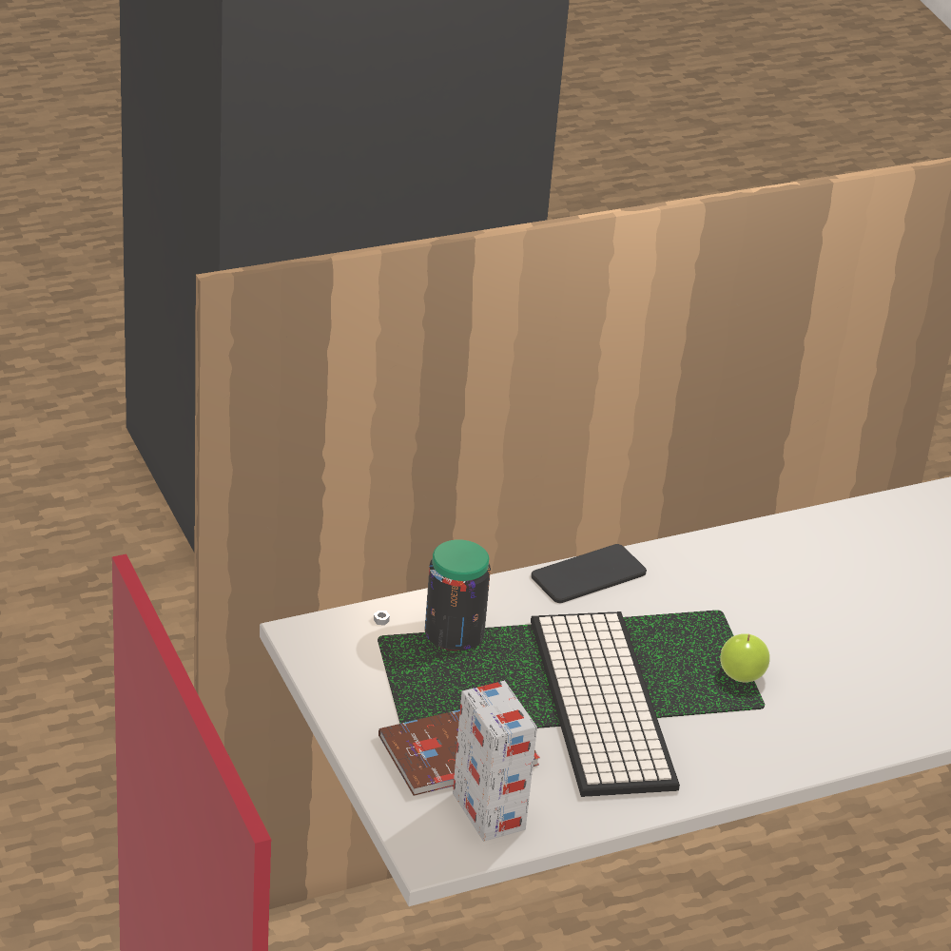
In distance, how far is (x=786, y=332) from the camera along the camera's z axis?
3764 millimetres

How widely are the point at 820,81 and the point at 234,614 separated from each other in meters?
3.673

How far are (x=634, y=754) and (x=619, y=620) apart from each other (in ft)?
0.926

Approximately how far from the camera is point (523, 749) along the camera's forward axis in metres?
2.948

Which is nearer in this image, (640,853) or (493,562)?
(493,562)

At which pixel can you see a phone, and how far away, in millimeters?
(588, 572), 3467 millimeters

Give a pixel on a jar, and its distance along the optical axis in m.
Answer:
(457, 594), 3.247 m

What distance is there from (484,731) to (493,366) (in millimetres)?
784

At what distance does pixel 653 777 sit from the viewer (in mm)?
3108

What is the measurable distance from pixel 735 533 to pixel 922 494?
1.077 feet

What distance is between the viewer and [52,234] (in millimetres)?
5791

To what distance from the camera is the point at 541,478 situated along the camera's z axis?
3.728 meters

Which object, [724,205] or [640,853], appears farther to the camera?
[640,853]

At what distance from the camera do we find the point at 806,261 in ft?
12.129

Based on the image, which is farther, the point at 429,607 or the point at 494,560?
the point at 494,560

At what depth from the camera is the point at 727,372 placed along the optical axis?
3.761 meters

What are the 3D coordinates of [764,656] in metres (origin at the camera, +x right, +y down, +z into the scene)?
(0.393, 0.246, 3.270)

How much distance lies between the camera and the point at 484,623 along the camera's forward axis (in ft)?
10.865

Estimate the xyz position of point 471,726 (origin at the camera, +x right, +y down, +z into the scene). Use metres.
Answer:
(-0.005, 0.310, 2.974)
